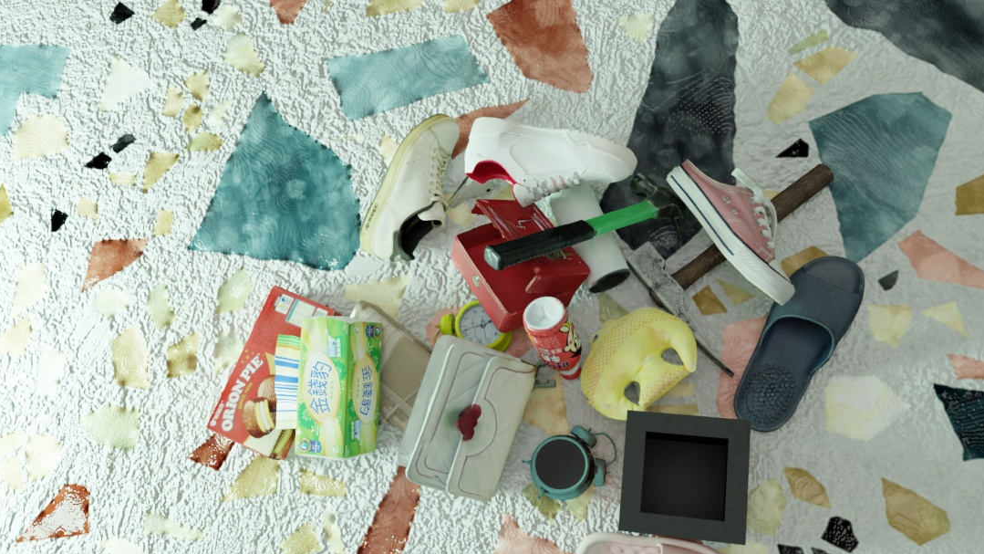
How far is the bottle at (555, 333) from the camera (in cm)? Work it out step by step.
Edges: (535, 299), (575, 379)
Real span parallel to the image plane ~ 12.0 cm
Span in the image = sqrt((575 - 535)**2 + (379 - 299)**2) = 89 px
Focal length ~ 840 px
Distance = focal length * real span / span in the image = 840 * 12.0 / 89 = 113.3 cm
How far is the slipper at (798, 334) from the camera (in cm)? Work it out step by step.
Edges: (853, 262), (751, 429)
Real span parallel to the image plane ~ 25.6 cm
Span in the image = sqrt((853 - 751)**2 + (429 - 262)**2) = 196 px
Distance = focal length * real span / span in the image = 840 * 25.6 / 196 = 109.7 cm
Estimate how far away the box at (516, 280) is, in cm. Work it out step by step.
Edges: (494, 199), (566, 306)
Real span parallel to the image plane ~ 18.0 cm
Span in the image = sqrt((566 - 494)**2 + (306 - 199)**2) = 129 px
Distance = focal length * real span / span in the image = 840 * 18.0 / 129 = 117.2 cm
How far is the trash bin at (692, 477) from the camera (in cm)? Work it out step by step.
Edges: (684, 415), (684, 539)
Real span parallel to the image plane ~ 15.4 cm
Span in the image = 539 - 415 = 124 px
Distance = focal length * real span / span in the image = 840 * 15.4 / 124 = 104.3 cm
